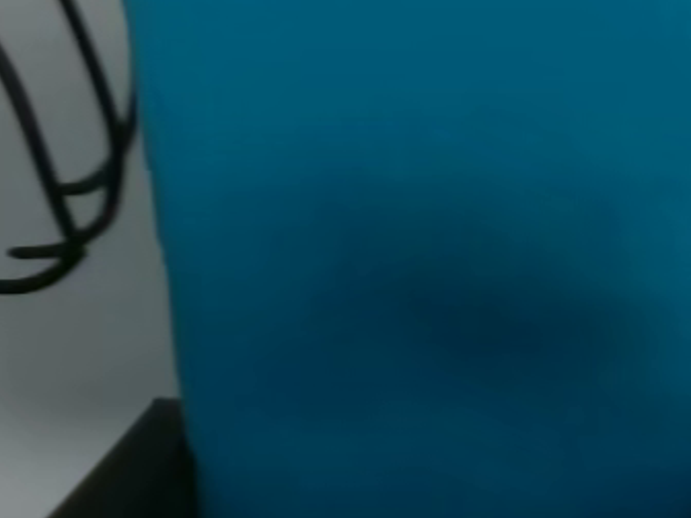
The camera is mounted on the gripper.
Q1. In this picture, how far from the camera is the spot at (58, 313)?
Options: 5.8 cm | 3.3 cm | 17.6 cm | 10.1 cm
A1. 17.6 cm

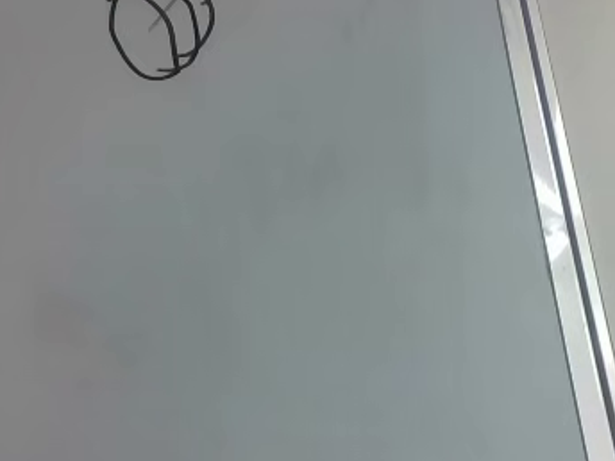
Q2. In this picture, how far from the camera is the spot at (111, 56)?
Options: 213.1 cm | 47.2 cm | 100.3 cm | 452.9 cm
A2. 47.2 cm

